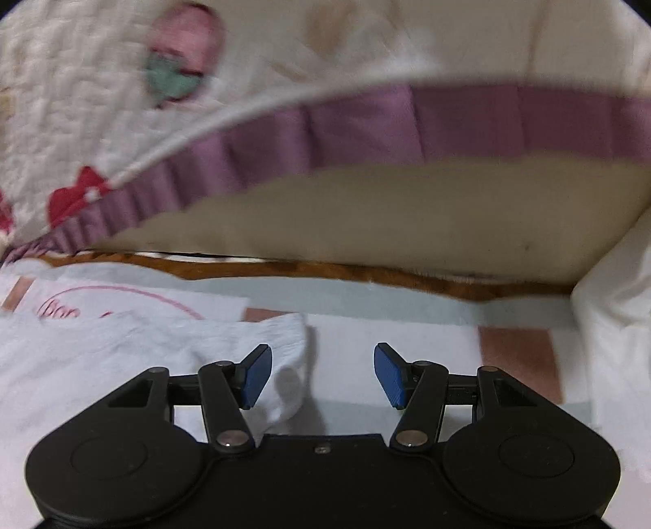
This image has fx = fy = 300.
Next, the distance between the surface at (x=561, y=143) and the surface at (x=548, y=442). approx. 6.3 in
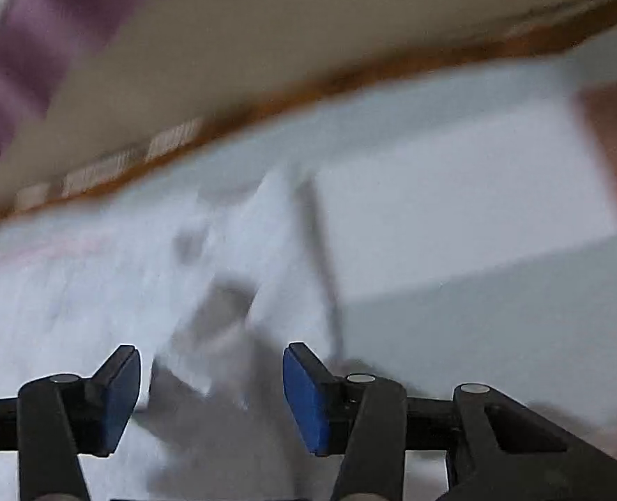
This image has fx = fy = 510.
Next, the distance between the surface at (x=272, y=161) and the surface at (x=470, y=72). approx. 4.1 in
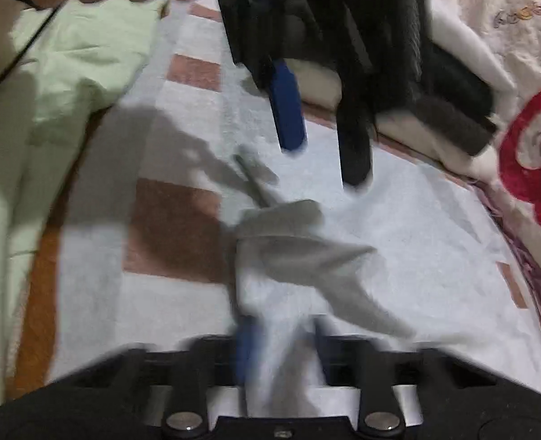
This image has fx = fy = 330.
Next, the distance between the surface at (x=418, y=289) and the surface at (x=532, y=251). approx. 12.6 in
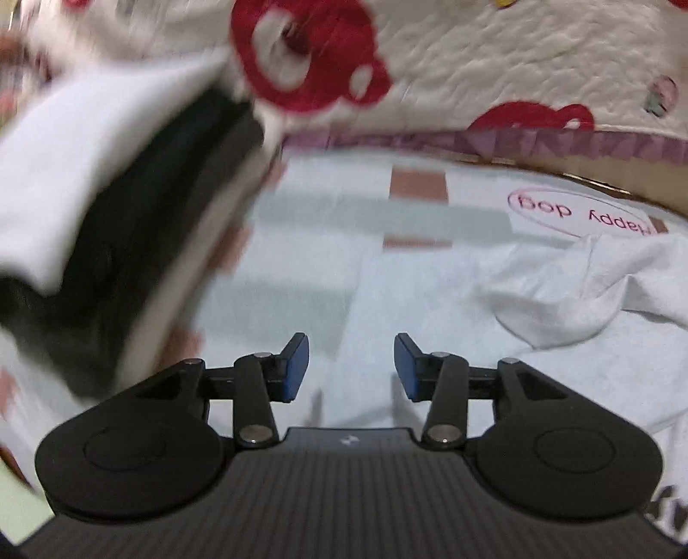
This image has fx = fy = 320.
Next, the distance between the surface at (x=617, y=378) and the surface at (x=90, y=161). approx. 16.6 in
